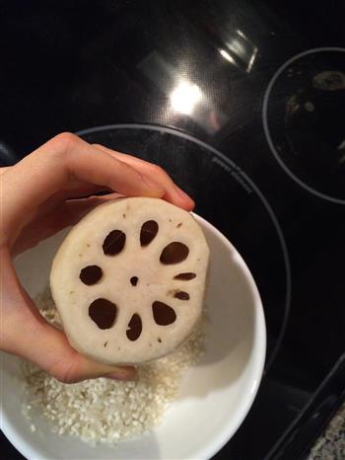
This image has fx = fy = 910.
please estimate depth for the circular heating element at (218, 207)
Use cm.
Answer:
64.4
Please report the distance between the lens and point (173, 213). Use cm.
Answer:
51.6
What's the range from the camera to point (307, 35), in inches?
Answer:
26.7
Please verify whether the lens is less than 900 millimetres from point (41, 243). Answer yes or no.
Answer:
Yes.
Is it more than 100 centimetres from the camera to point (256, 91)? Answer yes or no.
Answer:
No.
